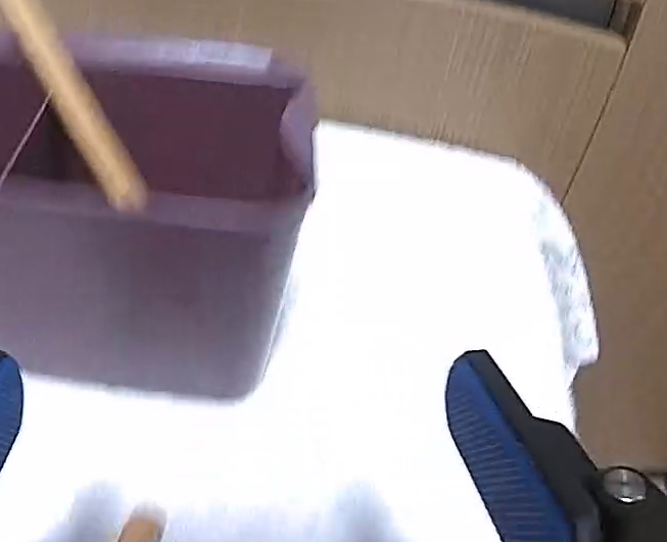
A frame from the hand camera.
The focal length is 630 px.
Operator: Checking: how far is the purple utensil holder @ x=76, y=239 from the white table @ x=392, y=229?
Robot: Close to 0.190 metres.
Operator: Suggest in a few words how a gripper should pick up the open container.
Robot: Pinch one wall at the rim
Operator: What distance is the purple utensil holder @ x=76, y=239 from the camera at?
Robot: 0.167 metres from the camera.
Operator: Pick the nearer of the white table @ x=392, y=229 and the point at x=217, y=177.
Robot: It's the point at x=217, y=177.
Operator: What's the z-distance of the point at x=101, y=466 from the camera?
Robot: Depth: 0.210 metres.
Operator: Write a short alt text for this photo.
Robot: Gripper view of a container on a white surface
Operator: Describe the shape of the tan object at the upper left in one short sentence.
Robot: It is long, thin and straight, like a stick.
